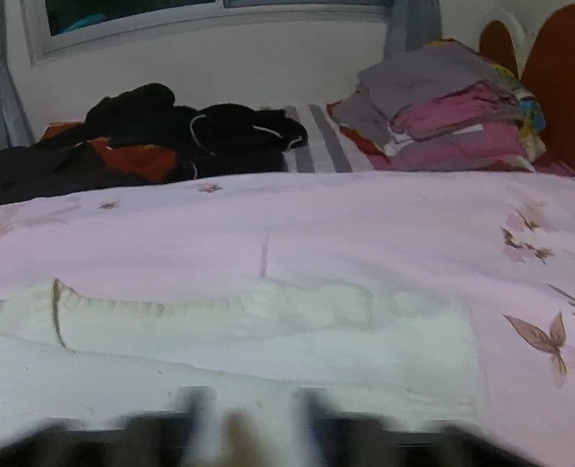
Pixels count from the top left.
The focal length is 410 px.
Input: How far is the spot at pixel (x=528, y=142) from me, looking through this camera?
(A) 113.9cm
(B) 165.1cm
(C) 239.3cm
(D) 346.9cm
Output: A
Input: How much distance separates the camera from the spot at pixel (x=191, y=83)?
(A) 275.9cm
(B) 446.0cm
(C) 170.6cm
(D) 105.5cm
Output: C
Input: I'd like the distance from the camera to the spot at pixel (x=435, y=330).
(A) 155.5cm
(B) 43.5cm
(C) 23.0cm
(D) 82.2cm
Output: C
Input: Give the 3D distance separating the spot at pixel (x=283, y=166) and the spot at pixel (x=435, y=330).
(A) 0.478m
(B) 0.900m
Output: B
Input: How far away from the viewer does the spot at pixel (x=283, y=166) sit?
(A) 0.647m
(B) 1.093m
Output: B
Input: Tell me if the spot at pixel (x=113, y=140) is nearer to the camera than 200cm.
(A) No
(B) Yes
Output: B
